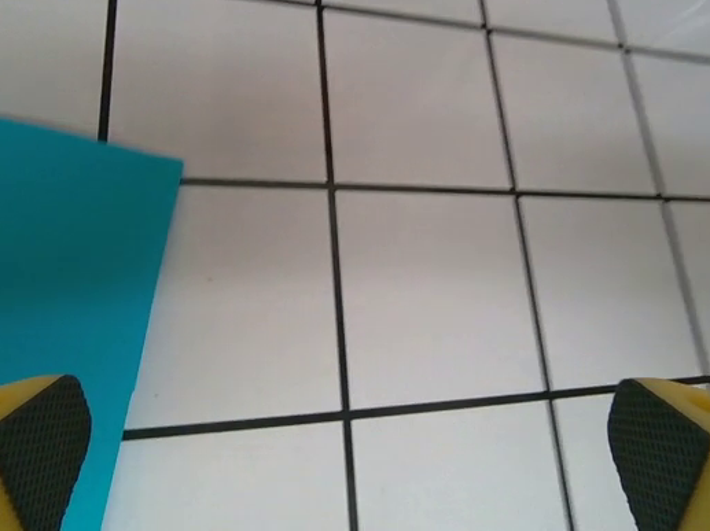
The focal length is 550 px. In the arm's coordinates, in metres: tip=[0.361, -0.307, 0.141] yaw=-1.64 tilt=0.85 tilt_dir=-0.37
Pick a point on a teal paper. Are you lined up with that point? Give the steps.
Teal paper: pixel (36, 228)
Where the gripper would land if lowered vertically: (237, 399)
Offset right in the picture ~ -0.082 m
Offset up in the picture ~ 0.063 m
Picture right, in the arm's axes = (cos(yaw), sin(yaw)) = (cos(-1.64), sin(-1.64)) = (-0.069, -0.998)
Picture up, in the arm's axes = (-sin(yaw), cos(yaw)) = (0.998, -0.069)
Move = offset right * picture right + offset up * picture up = -0.082 * (-0.069, -0.998) + 0.063 * (0.998, -0.069) = (0.069, 0.077) m
Target = tip + move = (0.361, -0.307) + (0.069, 0.077) = (0.430, -0.230) m
Distance to move = sqrt(0.069**2 + 0.077**2) = 0.103 m
Lined up (within 0.02 m)? 0.103 >= 0.02, so no
